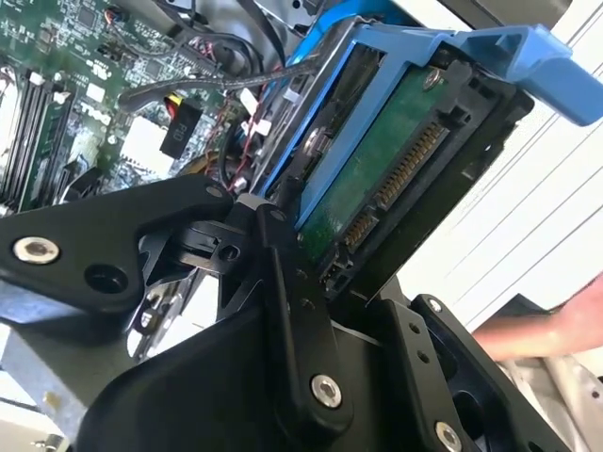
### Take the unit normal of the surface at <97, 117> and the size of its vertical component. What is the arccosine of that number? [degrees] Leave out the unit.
5

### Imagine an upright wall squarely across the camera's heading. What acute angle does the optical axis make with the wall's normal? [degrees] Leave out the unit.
58

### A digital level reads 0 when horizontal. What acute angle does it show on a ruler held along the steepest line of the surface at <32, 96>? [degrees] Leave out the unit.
26

